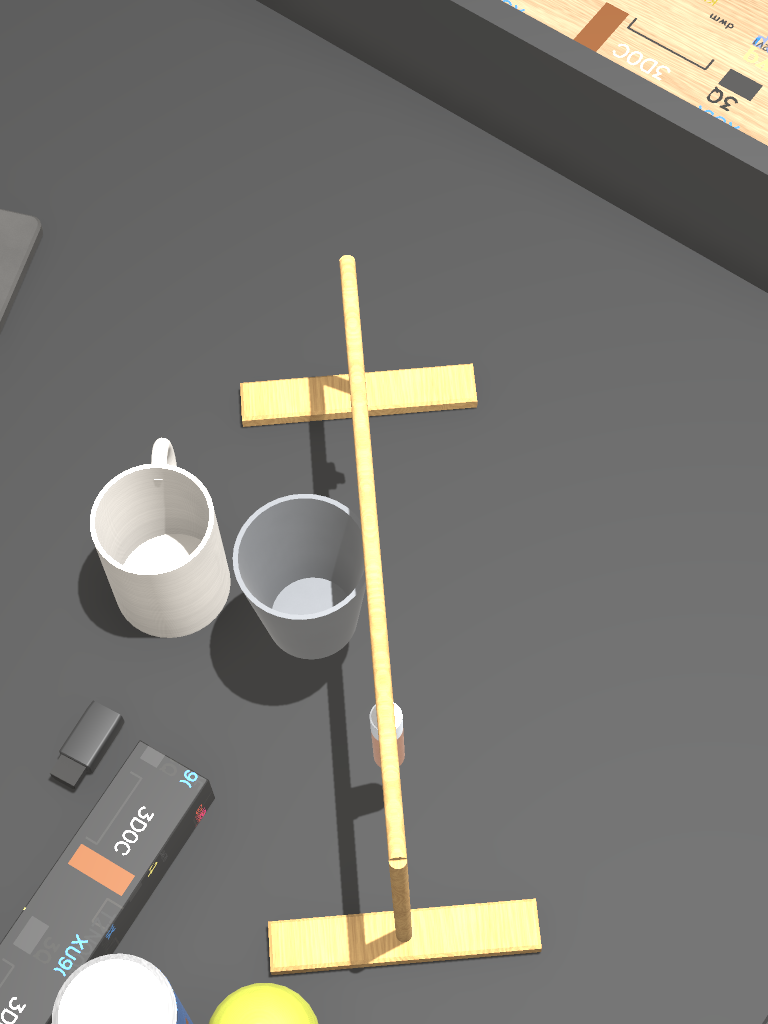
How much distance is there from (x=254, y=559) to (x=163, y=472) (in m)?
0.089

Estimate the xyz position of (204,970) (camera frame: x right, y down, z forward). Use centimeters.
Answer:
(-10.7, 27.2, 111.2)

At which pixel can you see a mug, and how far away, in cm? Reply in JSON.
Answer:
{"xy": [157, 537], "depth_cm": 123.8}

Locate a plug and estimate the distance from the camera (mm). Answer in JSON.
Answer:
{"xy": [87, 744], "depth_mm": 1163}

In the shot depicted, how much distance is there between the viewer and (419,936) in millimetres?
1105

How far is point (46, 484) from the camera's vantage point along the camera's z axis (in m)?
1.263

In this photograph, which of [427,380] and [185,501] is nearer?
[185,501]

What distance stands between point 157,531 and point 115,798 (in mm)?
193

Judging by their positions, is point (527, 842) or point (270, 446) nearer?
point (527, 842)

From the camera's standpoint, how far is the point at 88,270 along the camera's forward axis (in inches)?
52.75

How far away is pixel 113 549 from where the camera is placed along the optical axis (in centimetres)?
119.9

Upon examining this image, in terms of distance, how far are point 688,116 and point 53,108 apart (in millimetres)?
482

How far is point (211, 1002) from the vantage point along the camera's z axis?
43.44 inches

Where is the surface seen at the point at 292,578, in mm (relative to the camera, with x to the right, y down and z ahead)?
(-57, 42, 1171)

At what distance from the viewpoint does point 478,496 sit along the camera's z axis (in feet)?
4.097

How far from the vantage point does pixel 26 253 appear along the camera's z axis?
4.377 feet

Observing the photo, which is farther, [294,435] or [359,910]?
[294,435]

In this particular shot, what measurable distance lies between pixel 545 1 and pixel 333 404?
1.154 metres

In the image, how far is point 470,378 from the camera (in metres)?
1.276
